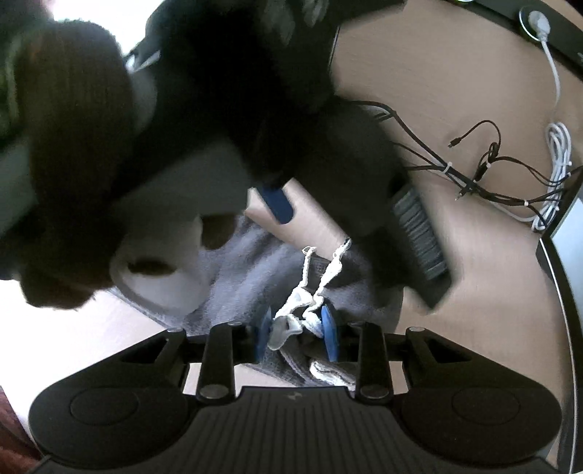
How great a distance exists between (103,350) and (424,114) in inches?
19.13

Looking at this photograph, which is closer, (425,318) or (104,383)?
(104,383)

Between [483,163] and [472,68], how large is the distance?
15.4cm

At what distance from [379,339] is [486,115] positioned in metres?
0.418

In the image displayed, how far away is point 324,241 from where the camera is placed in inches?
9.95

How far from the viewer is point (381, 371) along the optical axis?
64 millimetres

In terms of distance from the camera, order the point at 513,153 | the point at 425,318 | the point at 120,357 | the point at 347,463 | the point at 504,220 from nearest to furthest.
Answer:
the point at 347,463, the point at 120,357, the point at 425,318, the point at 513,153, the point at 504,220

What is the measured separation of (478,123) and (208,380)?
458 mm

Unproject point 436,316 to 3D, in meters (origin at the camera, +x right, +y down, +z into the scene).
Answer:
(0.124, 0.059, 0.206)

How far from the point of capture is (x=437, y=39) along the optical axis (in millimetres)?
271

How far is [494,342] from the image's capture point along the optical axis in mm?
188

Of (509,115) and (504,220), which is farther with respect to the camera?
(504,220)

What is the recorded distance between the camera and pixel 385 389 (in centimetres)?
5.7

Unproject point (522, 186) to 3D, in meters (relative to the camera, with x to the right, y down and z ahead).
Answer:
(0.379, -0.103, 0.319)

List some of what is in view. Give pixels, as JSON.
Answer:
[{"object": "white drawstring", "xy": [310, 292]}]

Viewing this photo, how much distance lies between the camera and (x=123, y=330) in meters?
0.160

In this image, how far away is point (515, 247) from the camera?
0.303 meters

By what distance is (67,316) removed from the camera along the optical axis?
0.505 ft
